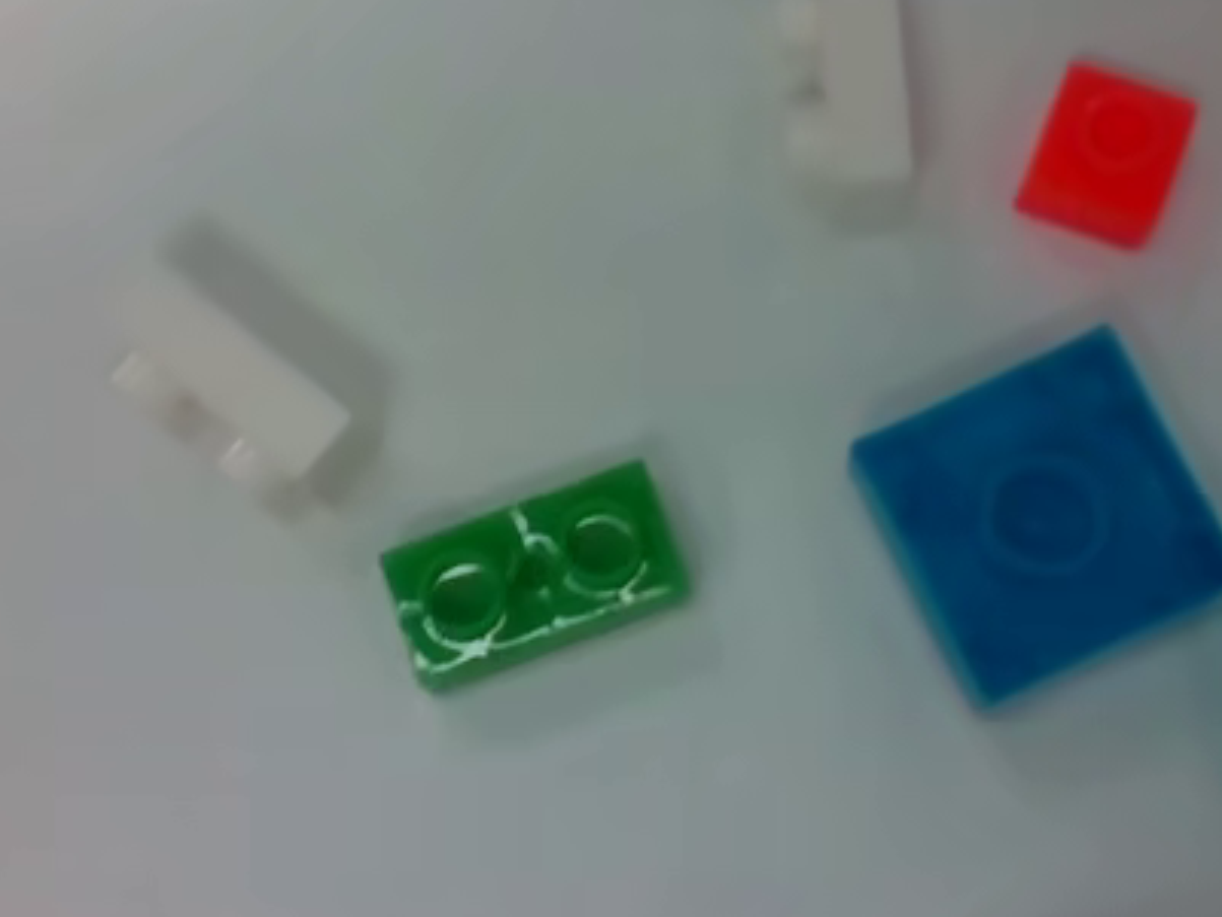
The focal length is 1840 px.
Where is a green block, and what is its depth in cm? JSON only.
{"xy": [574, 562], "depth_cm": 20.1}
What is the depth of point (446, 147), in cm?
22.2
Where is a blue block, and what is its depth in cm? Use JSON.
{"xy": [1043, 510], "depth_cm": 20.1}
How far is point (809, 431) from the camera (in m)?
0.214
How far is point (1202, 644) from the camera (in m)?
0.207
